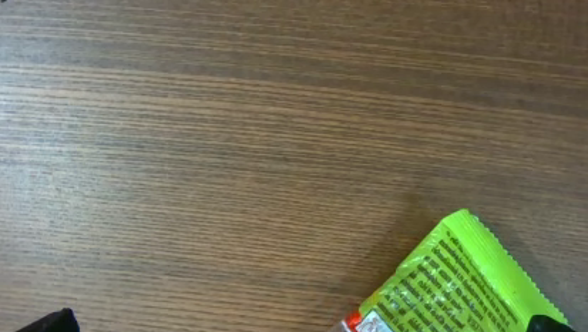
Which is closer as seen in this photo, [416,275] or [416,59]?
[416,275]

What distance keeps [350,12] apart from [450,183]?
0.099 m

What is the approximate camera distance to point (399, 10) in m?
0.233

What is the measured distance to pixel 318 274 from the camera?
22.6cm

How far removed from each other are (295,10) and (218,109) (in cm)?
6.3

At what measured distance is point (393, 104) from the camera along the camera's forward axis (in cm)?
23.0

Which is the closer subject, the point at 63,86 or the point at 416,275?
the point at 416,275

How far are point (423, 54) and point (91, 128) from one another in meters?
0.171

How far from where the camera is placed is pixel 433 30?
0.761 ft

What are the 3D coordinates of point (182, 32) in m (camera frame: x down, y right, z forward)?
(-0.068, -0.056, 0.236)

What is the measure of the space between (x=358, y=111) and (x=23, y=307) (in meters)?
0.193

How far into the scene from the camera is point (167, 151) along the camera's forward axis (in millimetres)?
232

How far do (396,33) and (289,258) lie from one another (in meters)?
0.125

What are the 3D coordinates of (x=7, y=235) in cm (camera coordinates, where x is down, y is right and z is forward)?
(3.5, -14.3, 23.2)

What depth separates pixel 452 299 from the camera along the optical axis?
197 mm

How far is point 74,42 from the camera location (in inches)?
9.35

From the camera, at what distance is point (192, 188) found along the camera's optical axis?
231 millimetres

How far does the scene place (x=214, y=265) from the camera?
0.748ft

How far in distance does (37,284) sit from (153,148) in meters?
0.088

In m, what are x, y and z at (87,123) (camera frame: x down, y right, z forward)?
(-0.022, -0.104, 0.235)
